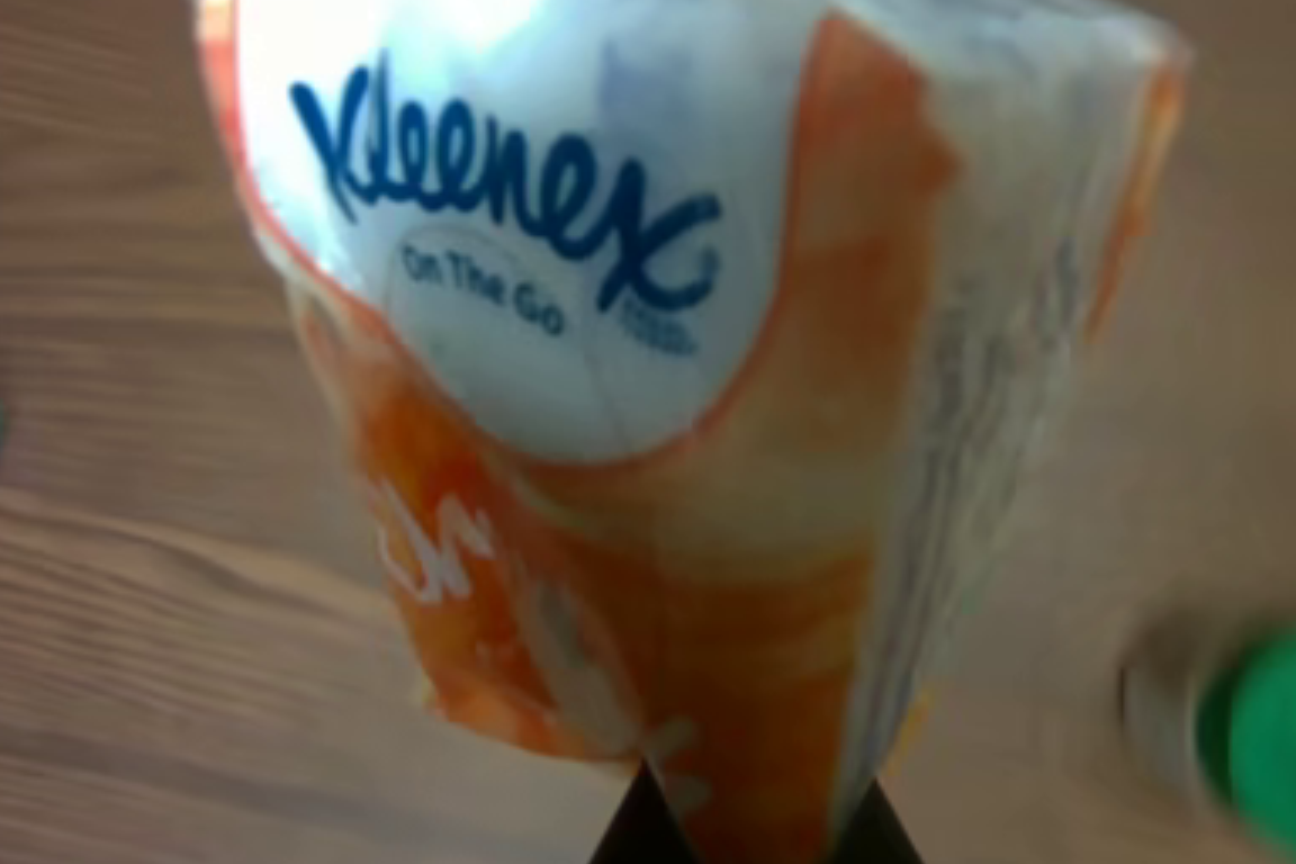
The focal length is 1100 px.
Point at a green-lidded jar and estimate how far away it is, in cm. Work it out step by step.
Pixel: (1284, 713)
Opposite edges: (1290, 622), (1290, 858)
Span in pixels = 858 - 622 = 236 px
Actual span ~ 6.2 cm
Depth = focal length * actual span / span in pixels = 1100 * 6.2 / 236 = 28.9 cm
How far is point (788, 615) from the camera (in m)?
0.067
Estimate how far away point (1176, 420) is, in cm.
38.0
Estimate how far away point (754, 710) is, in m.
0.070
